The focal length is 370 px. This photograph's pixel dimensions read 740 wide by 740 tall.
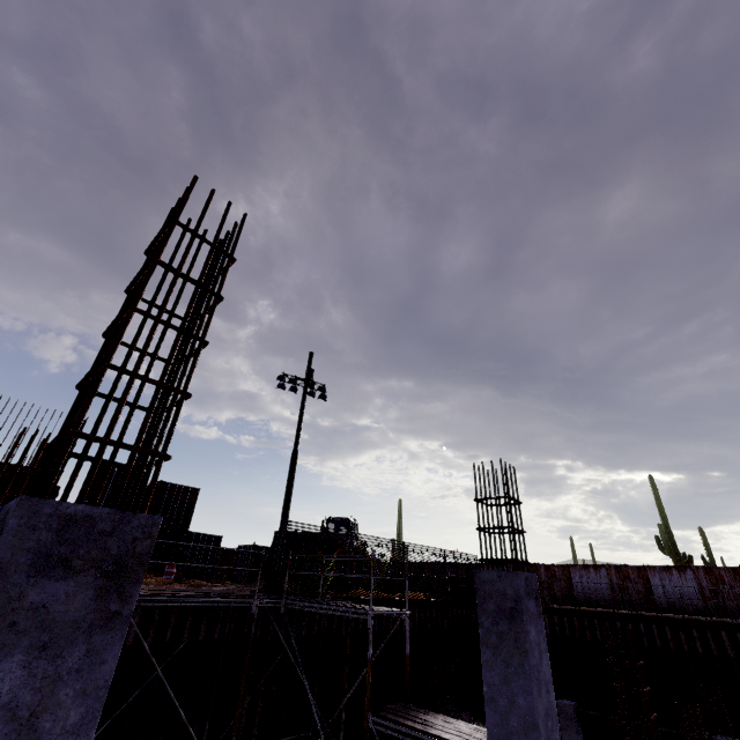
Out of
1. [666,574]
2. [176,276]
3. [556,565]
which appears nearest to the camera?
[176,276]

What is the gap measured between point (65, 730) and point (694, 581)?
1052 inches

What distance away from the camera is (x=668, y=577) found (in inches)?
775

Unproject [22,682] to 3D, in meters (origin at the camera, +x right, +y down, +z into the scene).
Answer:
(-1.37, 1.23, 1.46)

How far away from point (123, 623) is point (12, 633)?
0.40 m

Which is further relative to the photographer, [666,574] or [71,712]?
[666,574]

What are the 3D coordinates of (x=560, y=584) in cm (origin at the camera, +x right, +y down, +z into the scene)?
(1174, 1323, 2283)

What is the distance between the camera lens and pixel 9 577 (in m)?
1.52

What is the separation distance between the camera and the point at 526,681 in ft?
13.7

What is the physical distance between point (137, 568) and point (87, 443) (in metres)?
0.89

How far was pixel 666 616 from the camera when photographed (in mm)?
18281

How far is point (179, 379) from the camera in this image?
2.49 m

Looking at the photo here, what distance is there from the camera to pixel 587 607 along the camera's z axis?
70.5ft

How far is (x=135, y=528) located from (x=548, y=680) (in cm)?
511

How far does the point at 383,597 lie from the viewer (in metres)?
18.0

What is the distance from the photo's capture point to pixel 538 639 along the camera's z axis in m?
4.54

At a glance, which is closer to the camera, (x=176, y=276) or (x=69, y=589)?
(x=69, y=589)

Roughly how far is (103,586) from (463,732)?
9402mm

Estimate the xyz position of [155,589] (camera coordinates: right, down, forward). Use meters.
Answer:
(-6.63, 6.77, 11.43)

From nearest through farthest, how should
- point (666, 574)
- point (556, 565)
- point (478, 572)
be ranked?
point (478, 572) → point (666, 574) → point (556, 565)

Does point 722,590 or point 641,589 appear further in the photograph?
point 641,589

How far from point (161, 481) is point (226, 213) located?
76.5 feet

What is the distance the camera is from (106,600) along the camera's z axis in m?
1.72
